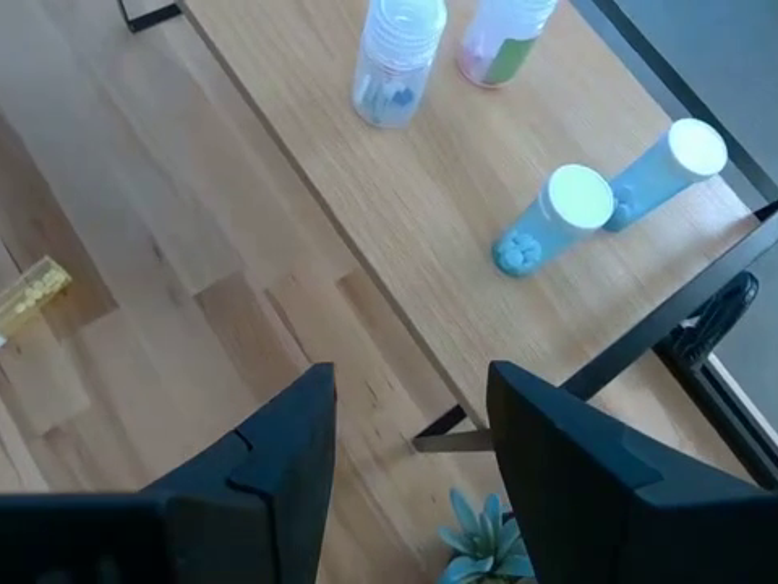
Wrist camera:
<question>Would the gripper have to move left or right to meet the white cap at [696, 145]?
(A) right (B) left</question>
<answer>A</answer>
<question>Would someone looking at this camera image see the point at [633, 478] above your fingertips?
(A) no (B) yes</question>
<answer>A</answer>
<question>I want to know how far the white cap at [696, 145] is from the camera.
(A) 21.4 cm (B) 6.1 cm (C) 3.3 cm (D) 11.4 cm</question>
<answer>A</answer>
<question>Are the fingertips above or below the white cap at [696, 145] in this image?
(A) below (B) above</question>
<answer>A</answer>
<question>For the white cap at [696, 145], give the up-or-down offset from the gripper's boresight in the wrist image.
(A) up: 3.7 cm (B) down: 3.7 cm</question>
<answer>A</answer>
